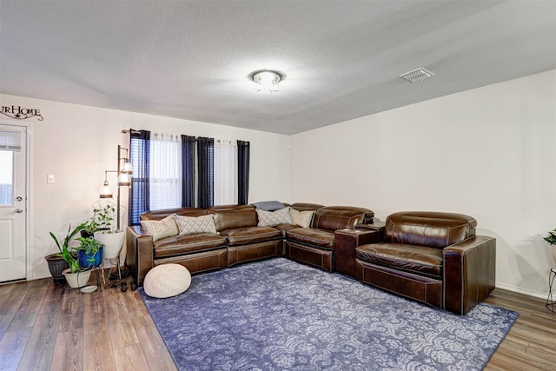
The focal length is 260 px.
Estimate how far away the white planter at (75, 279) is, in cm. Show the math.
Opposite edges: (63, 274), (91, 274)
Physical size: about 35.2 cm
Apparent size = 91 - 63 = 28 px
Distance from the camera = focal length * physical size / apparent size = 260 * 35.2 / 28 = 326.9 cm
